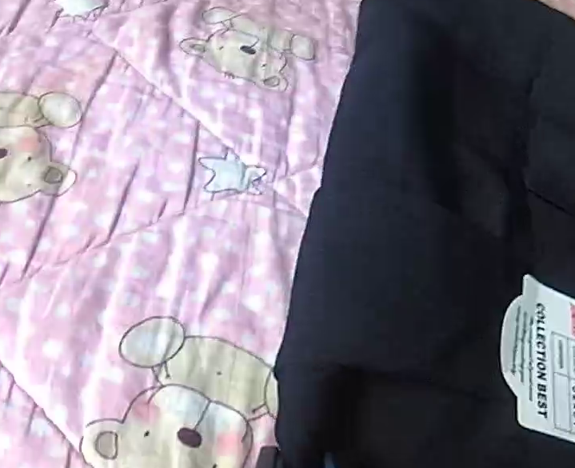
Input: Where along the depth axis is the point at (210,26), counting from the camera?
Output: 27.8 cm
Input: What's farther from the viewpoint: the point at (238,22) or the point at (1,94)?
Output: the point at (238,22)
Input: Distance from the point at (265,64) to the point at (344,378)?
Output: 16.6 cm
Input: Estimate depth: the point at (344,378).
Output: 16.1 cm
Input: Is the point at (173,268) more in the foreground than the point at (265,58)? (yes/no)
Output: yes
